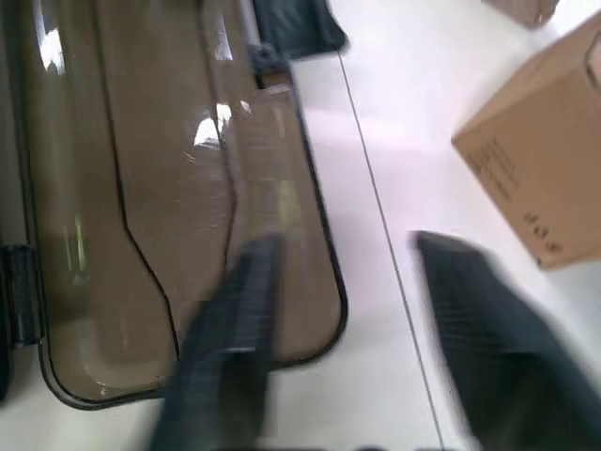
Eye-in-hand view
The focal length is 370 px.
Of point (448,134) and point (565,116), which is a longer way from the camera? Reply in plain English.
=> Point (448,134).
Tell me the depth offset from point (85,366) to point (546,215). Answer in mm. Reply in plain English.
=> About 129 mm further away.
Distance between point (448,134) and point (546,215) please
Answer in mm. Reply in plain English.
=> Best guess: 91 mm.
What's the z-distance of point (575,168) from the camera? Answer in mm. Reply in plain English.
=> Approximately 222 mm.
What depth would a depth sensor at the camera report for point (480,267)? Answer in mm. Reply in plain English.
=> It's roughly 76 mm from the lens.
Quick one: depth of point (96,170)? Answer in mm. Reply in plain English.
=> The depth is 134 mm.
